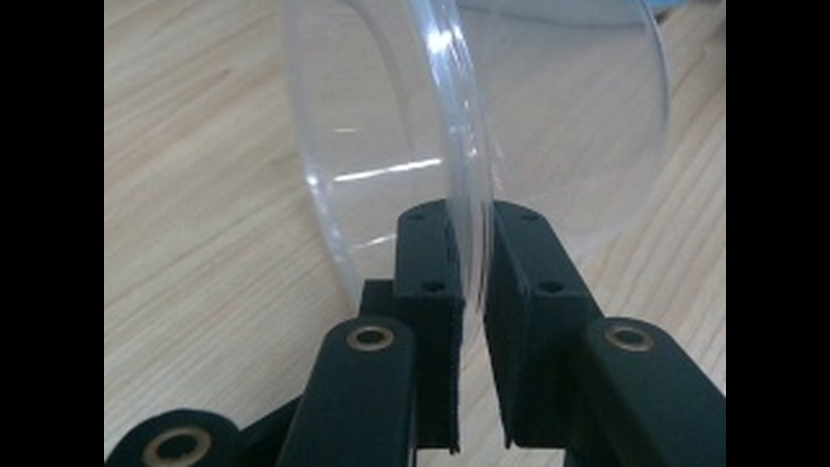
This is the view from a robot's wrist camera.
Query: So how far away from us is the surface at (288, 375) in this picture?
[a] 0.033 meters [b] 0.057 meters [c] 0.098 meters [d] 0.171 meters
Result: d
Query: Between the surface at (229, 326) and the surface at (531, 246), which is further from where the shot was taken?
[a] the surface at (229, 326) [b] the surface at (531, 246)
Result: a
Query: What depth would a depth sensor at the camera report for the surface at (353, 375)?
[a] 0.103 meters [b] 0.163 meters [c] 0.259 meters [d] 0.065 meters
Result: d
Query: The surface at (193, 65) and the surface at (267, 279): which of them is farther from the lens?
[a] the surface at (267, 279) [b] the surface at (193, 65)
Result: b
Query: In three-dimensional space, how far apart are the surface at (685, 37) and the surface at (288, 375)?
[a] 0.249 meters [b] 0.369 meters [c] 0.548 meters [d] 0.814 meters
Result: a
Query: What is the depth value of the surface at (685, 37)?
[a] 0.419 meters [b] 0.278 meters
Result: b
